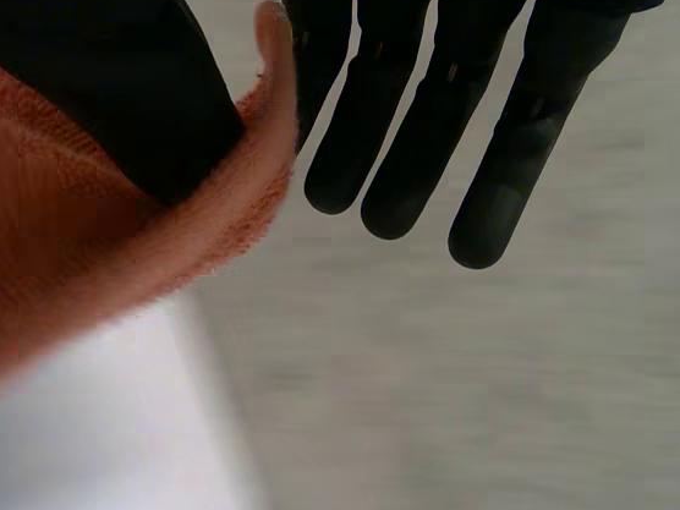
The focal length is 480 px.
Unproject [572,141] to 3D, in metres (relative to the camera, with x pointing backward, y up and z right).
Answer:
(-0.441, 0.103, 0.212)

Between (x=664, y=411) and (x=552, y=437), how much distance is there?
0.090 metres

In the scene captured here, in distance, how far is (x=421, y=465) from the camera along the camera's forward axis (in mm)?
426

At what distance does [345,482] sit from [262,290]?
7.71 inches

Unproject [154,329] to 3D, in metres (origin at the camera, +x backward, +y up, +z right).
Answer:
(-0.431, -0.068, -0.168)

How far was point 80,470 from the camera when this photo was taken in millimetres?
287

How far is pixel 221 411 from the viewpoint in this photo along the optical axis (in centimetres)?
46.8

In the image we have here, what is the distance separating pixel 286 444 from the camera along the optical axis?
45.2cm

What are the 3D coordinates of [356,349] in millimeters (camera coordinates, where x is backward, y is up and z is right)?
(-455, -89, 15)

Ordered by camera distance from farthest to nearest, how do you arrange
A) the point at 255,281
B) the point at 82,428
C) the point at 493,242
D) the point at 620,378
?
1. the point at 255,281
2. the point at 620,378
3. the point at 82,428
4. the point at 493,242

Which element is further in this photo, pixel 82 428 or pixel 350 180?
pixel 82 428

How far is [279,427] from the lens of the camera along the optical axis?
45.6cm

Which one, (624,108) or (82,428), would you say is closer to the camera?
(82,428)

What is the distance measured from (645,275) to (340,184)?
1.250 feet

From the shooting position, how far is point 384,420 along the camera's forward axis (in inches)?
17.27

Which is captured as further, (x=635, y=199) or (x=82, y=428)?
(x=635, y=199)

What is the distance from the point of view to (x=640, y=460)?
1.293 ft

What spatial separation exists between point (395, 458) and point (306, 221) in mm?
238

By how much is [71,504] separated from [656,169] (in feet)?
1.646

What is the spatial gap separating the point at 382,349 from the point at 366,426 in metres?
0.071

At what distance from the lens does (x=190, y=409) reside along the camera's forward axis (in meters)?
0.427

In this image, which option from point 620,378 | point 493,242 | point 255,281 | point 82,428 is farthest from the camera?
point 255,281

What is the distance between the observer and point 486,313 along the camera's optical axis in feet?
1.432
